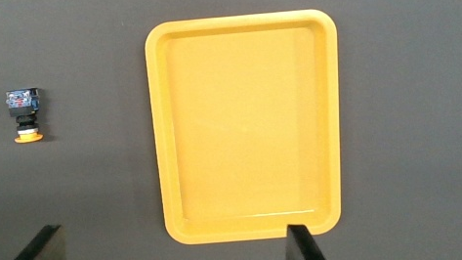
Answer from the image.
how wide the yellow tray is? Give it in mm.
Maybe 264 mm.
